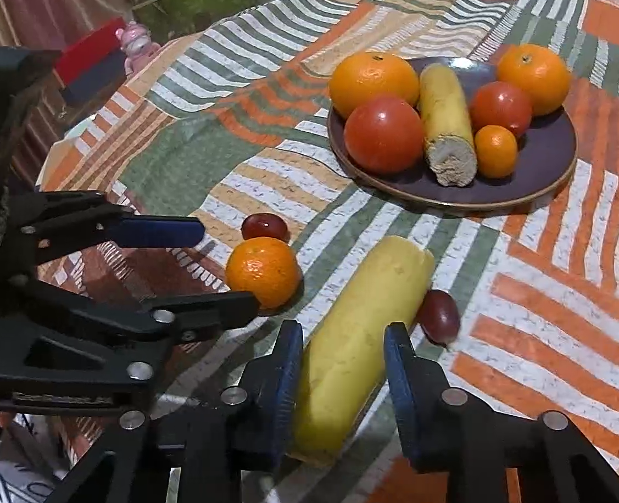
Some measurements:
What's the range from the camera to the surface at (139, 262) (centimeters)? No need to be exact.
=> Estimated at 21 cm.
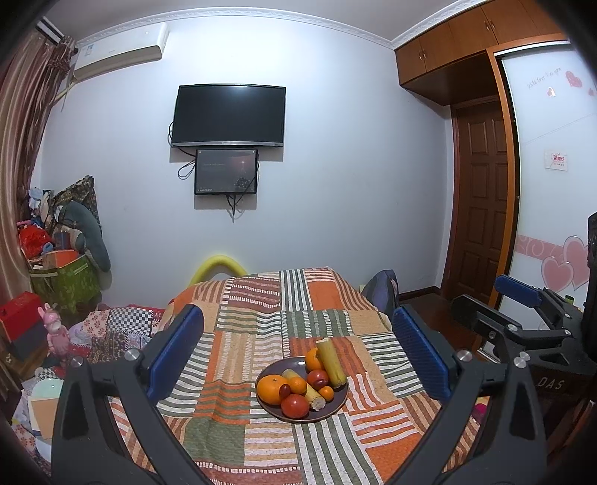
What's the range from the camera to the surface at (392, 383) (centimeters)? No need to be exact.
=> Estimated at 42 cm.
